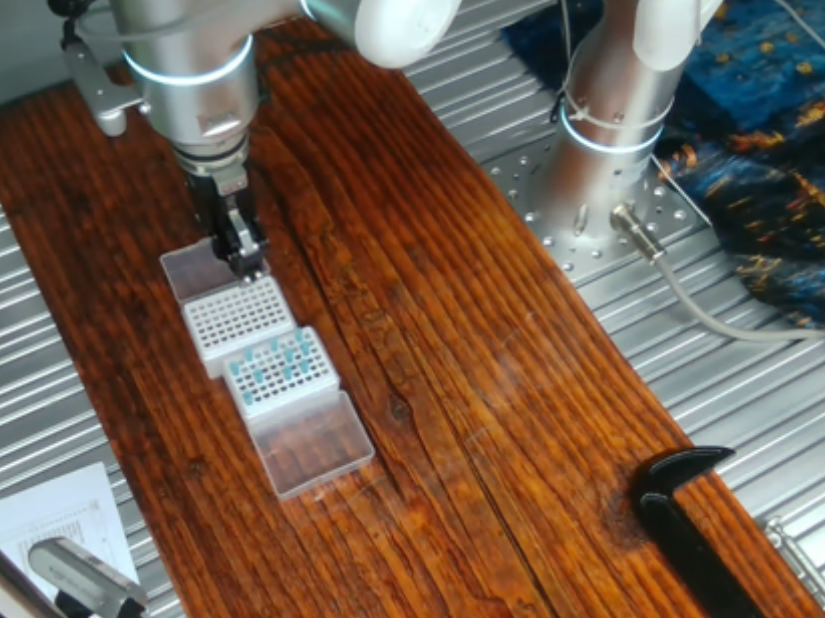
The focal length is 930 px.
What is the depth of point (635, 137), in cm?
109.2
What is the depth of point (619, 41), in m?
0.981
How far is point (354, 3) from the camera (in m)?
0.648
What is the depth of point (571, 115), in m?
1.109
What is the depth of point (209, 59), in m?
0.696
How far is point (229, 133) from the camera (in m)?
0.772
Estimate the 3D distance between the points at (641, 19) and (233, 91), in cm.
44.0
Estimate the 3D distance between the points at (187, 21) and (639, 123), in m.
0.598
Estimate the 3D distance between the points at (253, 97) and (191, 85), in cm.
7.6
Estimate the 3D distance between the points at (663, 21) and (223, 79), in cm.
46.6
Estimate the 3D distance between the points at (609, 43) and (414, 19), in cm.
41.3
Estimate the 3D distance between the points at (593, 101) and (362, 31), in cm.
48.1
